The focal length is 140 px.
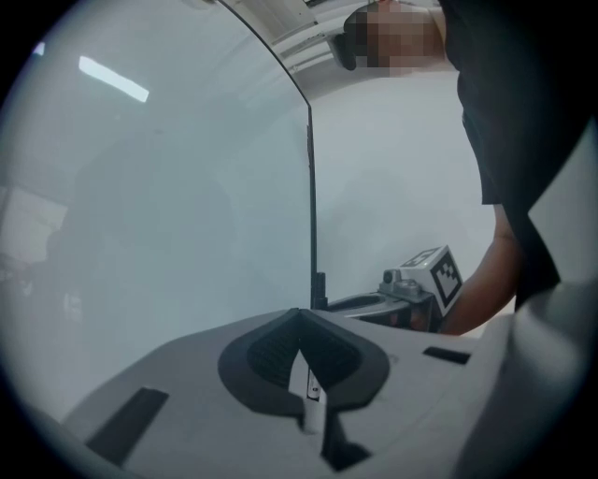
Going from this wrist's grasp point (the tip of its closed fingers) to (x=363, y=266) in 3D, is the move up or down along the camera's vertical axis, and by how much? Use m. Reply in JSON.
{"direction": "down", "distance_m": 0.057}

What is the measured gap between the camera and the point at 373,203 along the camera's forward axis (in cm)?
58.4

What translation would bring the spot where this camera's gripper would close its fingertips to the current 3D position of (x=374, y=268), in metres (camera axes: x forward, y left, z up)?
(0.413, -0.295, -0.065)

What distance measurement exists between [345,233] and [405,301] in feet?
1.639

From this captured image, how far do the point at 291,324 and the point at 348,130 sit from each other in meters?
1.062

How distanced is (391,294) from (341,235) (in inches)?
18.60

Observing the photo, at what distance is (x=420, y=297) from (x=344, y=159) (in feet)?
2.611

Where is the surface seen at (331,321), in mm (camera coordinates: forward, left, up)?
(86, -22, -55)

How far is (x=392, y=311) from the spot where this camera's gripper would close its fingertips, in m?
0.107

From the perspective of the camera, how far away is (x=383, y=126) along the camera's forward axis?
625mm

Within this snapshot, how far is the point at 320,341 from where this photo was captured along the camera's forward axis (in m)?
0.081

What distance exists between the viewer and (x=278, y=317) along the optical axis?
9.0 cm

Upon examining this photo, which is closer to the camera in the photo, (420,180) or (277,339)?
(277,339)

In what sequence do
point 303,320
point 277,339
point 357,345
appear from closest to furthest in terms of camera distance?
1. point 357,345
2. point 277,339
3. point 303,320

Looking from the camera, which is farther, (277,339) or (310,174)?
(310,174)

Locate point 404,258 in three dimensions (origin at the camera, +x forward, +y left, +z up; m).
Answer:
(0.470, -0.407, -0.074)

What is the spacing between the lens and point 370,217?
0.579 metres

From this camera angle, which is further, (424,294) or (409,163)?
(409,163)

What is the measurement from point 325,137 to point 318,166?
0.860 feet

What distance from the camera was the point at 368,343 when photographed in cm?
5.6

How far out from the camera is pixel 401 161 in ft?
1.785

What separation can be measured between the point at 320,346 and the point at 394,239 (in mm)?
569

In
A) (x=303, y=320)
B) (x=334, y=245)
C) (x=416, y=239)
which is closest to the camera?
(x=303, y=320)

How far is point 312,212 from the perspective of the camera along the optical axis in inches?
11.68

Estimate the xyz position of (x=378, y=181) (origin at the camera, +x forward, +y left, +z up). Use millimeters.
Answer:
(590, -380, 279)

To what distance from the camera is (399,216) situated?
1.681 ft

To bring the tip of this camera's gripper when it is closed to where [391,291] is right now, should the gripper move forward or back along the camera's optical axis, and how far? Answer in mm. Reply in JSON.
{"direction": "forward", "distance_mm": 72}
